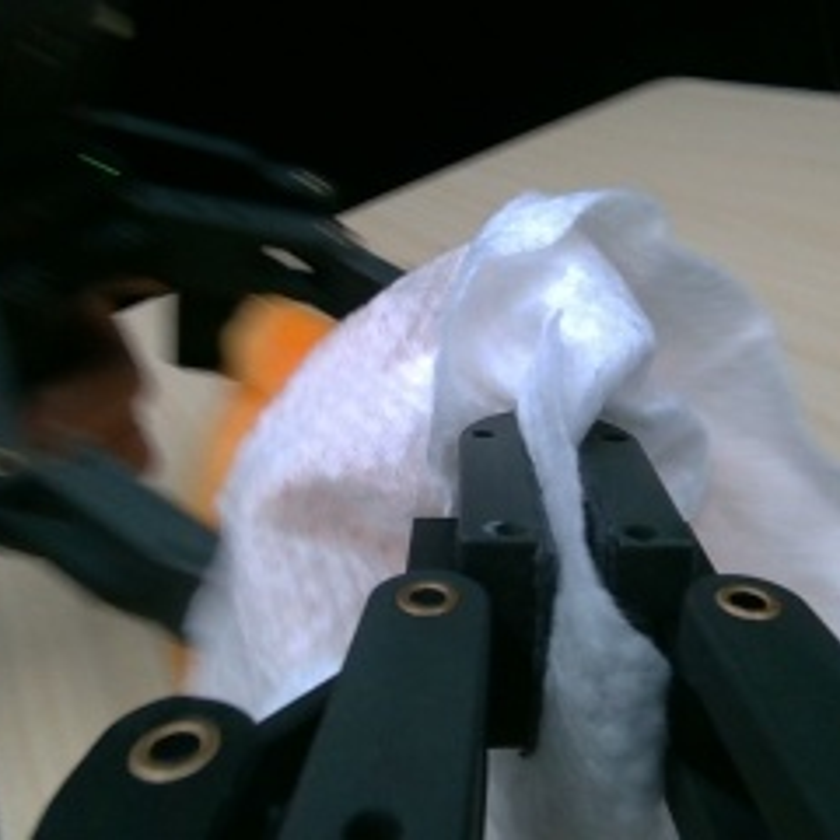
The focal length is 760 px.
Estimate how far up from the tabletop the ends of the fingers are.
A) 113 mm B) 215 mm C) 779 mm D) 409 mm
A) 113 mm
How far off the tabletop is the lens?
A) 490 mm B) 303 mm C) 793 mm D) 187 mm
D) 187 mm
